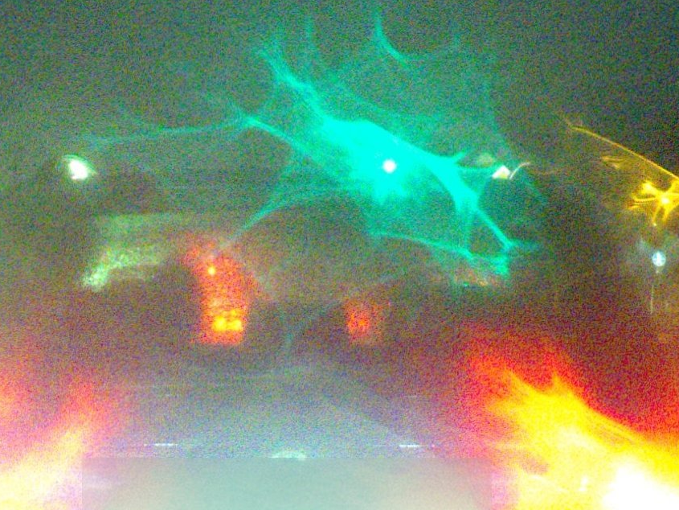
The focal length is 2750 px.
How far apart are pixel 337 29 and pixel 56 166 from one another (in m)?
0.63

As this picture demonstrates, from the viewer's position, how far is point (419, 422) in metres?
5.32

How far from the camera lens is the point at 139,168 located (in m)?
5.47

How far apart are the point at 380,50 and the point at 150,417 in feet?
2.73

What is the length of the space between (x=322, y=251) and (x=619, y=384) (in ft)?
2.17

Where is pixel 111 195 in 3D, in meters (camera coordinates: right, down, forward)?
(-0.46, -0.12, 5.53)

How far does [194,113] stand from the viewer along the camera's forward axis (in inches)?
212

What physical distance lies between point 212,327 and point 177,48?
54 centimetres

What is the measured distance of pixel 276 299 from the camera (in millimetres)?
5382

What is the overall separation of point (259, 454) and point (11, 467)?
1.59 feet

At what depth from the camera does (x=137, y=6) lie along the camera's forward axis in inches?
214

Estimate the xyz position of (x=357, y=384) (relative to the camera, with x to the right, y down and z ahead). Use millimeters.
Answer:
(36, 247, 5309)

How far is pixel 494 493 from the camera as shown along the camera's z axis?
530cm

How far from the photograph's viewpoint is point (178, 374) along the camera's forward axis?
5.28 meters

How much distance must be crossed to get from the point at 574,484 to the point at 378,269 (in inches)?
22.1

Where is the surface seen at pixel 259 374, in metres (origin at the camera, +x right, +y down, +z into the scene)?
(-0.15, 0.23, 5.31)

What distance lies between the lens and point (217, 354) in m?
5.35

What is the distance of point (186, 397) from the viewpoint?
17.2 ft
